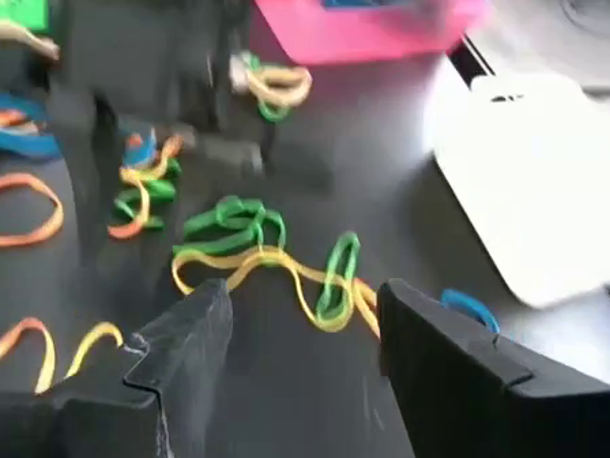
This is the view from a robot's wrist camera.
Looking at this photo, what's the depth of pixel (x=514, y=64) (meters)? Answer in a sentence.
From where the picture was taken, pixel (x=514, y=64) is about 2.282 meters away.
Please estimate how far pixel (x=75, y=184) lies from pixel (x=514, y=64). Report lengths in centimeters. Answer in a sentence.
The distance of pixel (x=75, y=184) from pixel (x=514, y=64) is about 250.1 centimeters.
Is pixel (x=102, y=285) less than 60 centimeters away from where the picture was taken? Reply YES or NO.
YES.
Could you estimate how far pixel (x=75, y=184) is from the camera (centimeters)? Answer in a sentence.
From the lens, pixel (x=75, y=184) is about 20.9 centimeters away.
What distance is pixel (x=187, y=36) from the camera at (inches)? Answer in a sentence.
Pixel (x=187, y=36) lies at roughly 6.2 inches from the camera.
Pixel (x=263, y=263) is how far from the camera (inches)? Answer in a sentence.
From the viewpoint of this photo, pixel (x=263, y=263) is 13.3 inches away.
